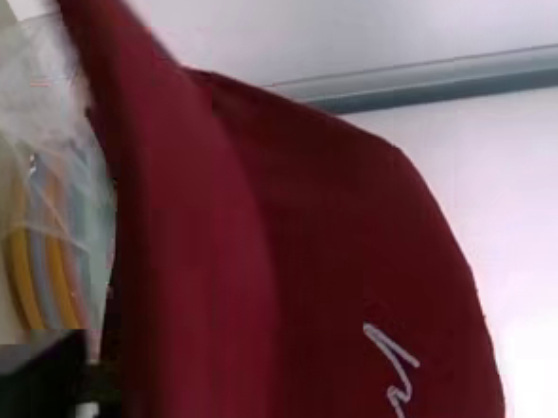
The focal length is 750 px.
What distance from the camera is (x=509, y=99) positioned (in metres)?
0.93

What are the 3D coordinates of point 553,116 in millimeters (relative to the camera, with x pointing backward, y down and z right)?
(-916, -104, 315)

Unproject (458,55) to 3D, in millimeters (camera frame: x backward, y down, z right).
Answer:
(-990, -189, 222)

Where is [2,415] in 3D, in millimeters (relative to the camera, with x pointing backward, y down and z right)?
(-67, 20, -26)

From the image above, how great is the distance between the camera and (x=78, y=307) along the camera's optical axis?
0.48 metres

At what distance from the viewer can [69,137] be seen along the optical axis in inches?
20.40

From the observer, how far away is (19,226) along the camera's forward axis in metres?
0.48

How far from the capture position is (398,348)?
163 millimetres

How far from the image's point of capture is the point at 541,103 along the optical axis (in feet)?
3.03

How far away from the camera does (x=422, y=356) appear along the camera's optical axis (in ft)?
0.55

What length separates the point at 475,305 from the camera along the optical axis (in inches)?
7.32

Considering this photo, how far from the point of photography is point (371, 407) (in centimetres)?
15.1
